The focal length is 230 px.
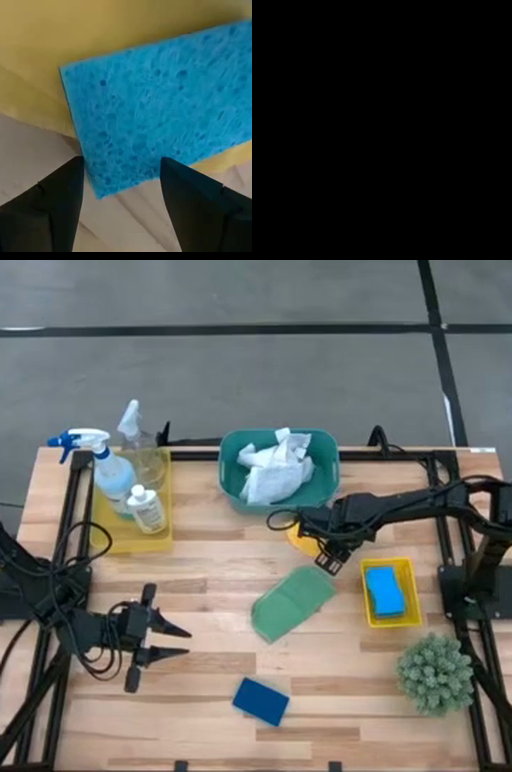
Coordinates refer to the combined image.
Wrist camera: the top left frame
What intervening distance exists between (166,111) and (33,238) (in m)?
0.078

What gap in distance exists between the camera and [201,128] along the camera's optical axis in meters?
0.117

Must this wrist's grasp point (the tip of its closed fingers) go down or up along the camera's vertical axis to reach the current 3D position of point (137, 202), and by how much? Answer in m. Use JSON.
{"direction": "down", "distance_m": 0.027}

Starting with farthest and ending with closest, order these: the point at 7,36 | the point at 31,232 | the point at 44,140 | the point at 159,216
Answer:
the point at 159,216
the point at 44,140
the point at 7,36
the point at 31,232

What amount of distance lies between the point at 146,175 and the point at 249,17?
0.101 m

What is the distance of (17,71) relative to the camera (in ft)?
0.305

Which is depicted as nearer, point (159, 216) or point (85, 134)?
point (85, 134)

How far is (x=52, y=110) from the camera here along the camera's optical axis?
103 millimetres

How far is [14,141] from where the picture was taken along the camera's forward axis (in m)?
0.102

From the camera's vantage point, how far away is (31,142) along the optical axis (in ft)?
0.346

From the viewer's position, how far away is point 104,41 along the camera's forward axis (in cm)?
10.2

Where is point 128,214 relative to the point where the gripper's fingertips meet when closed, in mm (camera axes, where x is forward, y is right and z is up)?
(29, 3, -34)

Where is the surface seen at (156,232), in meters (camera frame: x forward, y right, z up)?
(0.150, 0.020, -0.069)

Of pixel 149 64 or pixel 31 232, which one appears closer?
pixel 31 232

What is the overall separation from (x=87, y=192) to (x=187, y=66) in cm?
8.2

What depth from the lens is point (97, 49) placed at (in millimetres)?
102

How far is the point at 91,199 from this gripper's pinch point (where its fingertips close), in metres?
0.033

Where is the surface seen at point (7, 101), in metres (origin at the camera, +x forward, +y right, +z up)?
(0.095, -0.052, 0.011)

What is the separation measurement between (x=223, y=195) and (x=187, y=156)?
4.7 cm

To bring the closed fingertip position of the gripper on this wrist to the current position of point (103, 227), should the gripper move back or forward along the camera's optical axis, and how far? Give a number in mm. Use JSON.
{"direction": "forward", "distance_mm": 24}

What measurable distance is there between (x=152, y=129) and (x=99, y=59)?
0.131ft

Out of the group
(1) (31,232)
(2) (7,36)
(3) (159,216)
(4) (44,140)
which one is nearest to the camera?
(1) (31,232)

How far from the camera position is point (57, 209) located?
63 mm

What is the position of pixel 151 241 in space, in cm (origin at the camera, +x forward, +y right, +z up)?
(15.1, 1.6, -7.6)

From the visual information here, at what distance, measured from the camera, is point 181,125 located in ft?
0.367

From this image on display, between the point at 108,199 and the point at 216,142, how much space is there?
0.219 feet
